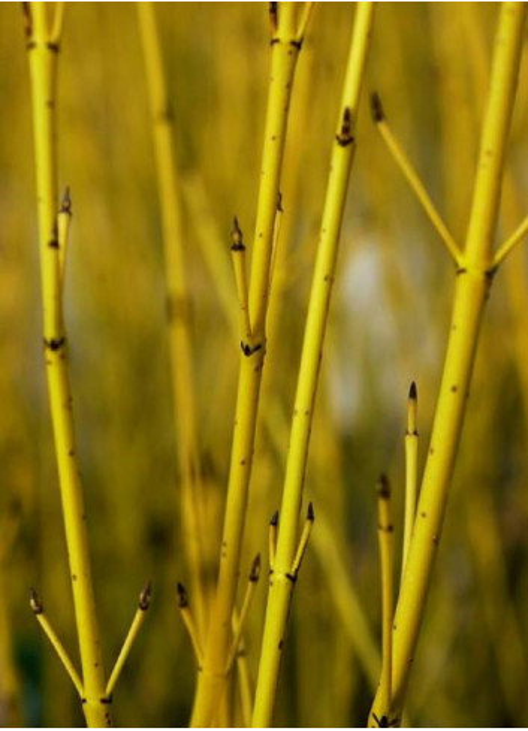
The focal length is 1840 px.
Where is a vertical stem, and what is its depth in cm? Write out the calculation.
Position in the image: (252, 368)
Edges: (210, 721), (293, 3)
Size in the image = sqrt((293 - 210)^2 + (721 - 3)^2) = 723 px
Actual size: about 19.0 cm
Depth = focal length * actual size / size in the image = 1840 * 19.0 / 723 = 48.4 cm
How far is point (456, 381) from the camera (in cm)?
46.2
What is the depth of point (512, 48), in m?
0.452
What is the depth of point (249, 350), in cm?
48.7
